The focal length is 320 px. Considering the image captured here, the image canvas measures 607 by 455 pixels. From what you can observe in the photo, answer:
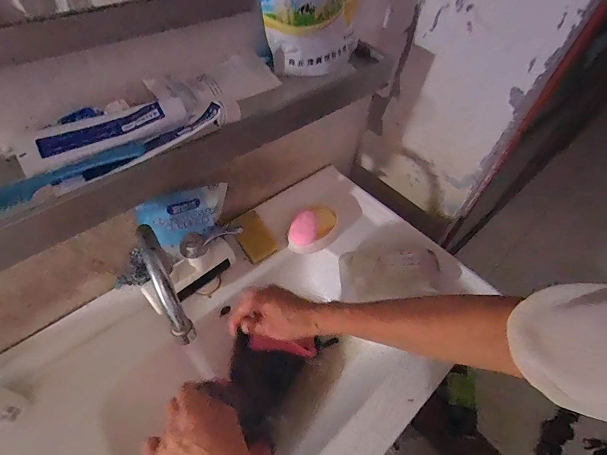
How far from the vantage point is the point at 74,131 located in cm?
32.8

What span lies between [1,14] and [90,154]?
0.59m

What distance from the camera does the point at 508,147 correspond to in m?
0.57

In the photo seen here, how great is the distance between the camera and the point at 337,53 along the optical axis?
1.468ft

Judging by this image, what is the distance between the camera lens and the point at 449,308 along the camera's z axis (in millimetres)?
378

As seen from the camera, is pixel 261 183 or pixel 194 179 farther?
pixel 261 183

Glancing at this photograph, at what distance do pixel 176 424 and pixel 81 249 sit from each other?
0.953ft

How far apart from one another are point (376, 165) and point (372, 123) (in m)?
0.12

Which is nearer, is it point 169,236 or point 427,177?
point 169,236

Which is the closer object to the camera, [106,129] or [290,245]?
[106,129]

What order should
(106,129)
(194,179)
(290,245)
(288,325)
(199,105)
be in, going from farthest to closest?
(290,245)
(194,179)
(288,325)
(199,105)
(106,129)

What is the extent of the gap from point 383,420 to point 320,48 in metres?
0.53

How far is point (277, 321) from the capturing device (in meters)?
0.42

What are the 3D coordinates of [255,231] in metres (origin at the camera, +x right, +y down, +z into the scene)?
(-0.094, 0.009, 0.629)

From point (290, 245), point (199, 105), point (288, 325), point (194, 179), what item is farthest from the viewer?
point (290, 245)

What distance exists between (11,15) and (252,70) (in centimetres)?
57.6

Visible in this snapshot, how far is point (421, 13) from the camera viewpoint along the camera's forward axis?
0.51 meters

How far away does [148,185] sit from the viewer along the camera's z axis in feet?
1.51

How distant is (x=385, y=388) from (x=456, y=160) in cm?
43.4

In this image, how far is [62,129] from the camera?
1.062ft

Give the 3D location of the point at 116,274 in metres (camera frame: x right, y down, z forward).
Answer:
(-0.302, 0.076, 0.522)

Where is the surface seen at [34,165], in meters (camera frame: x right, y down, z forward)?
(-0.254, -0.059, 0.306)

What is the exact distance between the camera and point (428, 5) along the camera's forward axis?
0.50 metres
